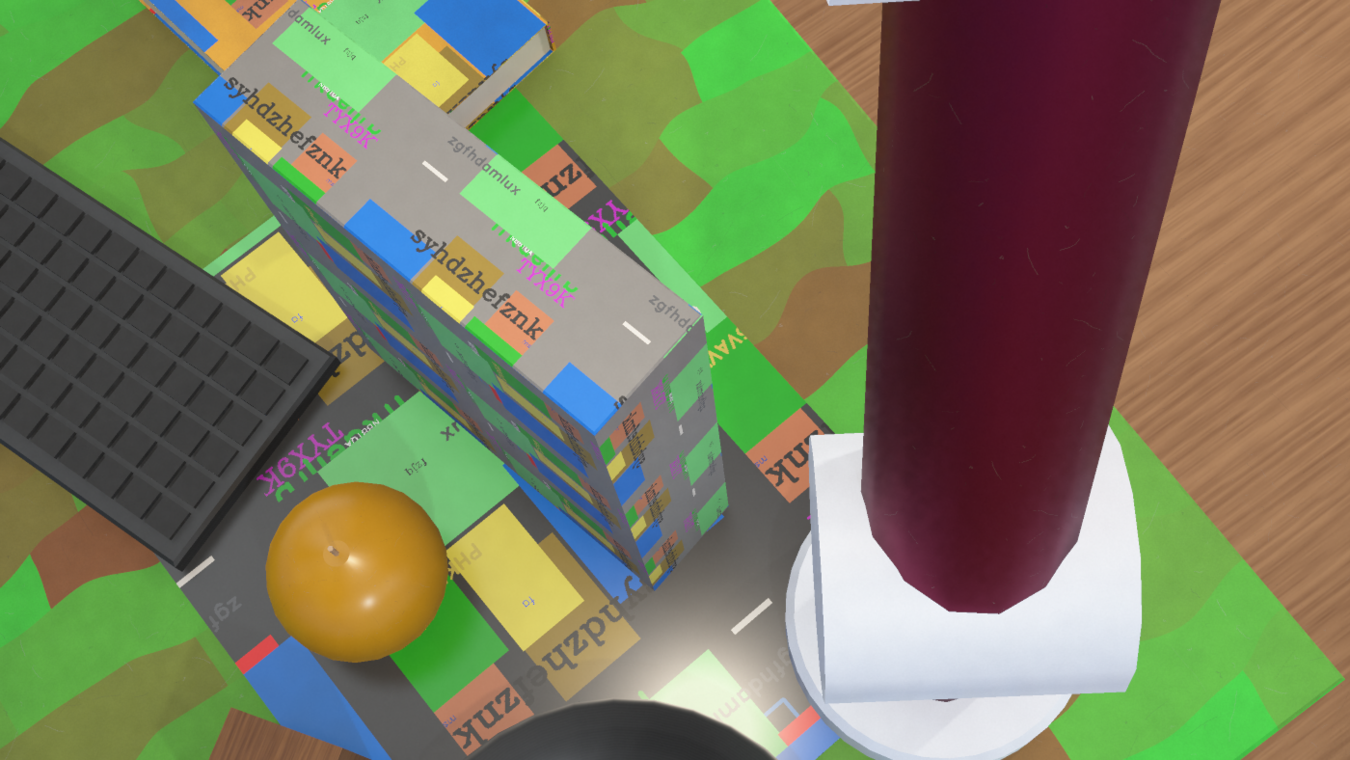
the box at <482, 289> depth from viewpoint:
55.5 centimetres
the point at <156, 413> depth (from camera):
81.5 centimetres
the point at <690, 290> camera range:
83.6 centimetres
depth at the point at <954, 291>:
44.5 centimetres
